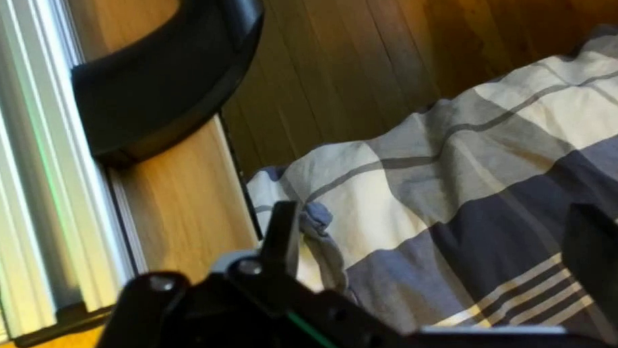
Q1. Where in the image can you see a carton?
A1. I can't tell, because I don't see any carton.

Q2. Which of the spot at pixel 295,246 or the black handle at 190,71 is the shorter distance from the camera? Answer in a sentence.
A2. Between the spot at pixel 295,246 and the black handle at 190,71, the lens is nearest to the spot at pixel 295,246.

